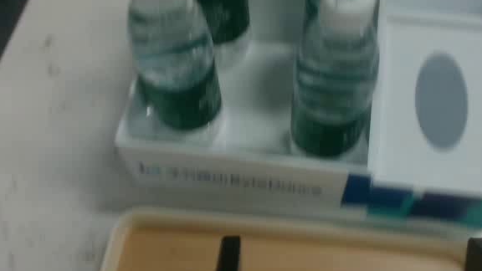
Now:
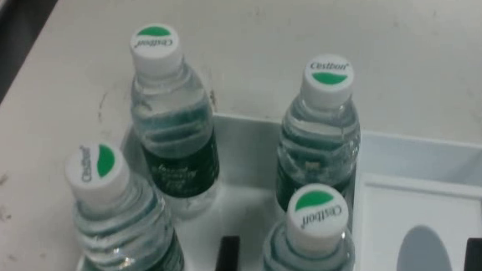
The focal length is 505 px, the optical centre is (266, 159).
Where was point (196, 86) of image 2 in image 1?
out of view
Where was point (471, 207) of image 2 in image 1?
out of view
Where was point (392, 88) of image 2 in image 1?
out of view
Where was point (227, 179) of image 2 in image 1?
[256, 36]
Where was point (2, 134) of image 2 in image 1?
[44, 2]
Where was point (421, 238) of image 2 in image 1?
[439, 63]
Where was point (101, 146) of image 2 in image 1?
out of view
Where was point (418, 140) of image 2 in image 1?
out of view
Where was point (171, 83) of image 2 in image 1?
out of view
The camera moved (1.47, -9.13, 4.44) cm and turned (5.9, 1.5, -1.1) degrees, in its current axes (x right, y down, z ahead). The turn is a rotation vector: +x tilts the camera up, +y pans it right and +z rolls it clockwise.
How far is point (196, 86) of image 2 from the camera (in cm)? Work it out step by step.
In image 1: out of view, so can't triangulate
Depth by eye ≈ 36.3 cm
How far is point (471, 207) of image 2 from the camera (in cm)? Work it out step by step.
In image 1: out of view, so can't triangulate
Depth by eye ≈ 39.1 cm
